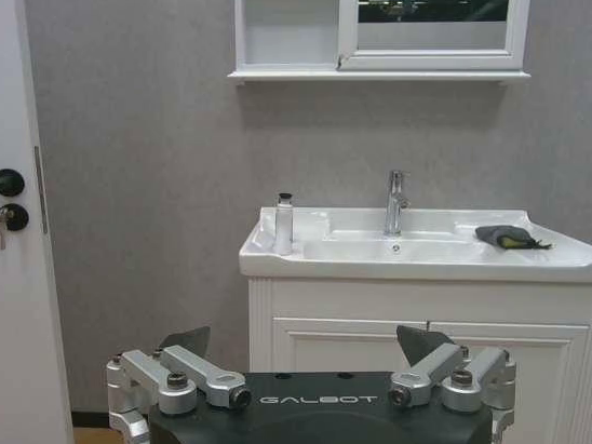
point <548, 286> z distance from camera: 856mm
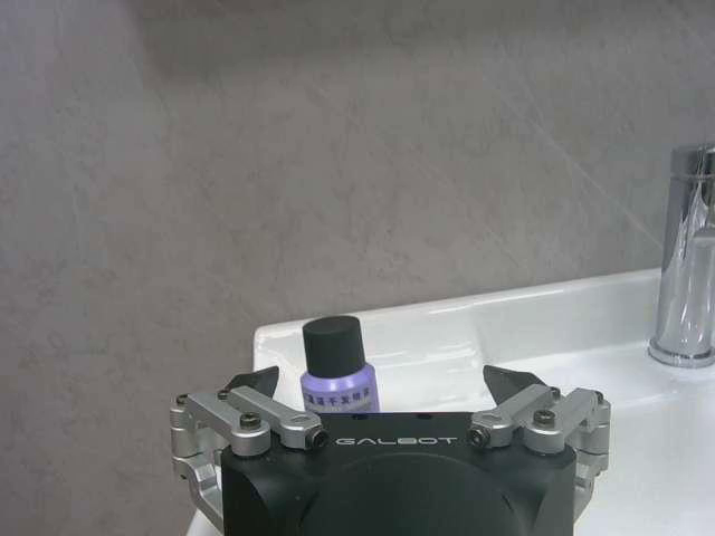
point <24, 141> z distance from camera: 389mm
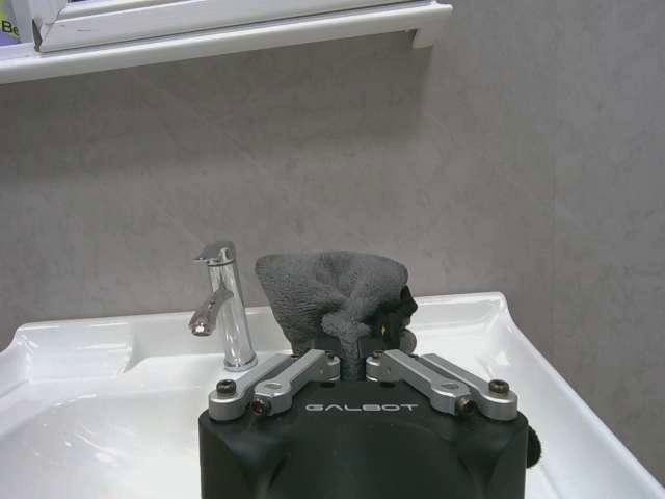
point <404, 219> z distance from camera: 603mm
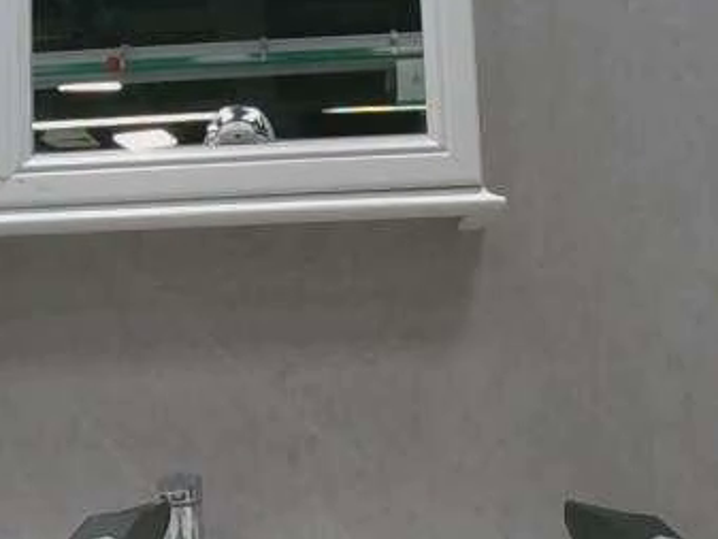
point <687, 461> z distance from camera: 860mm
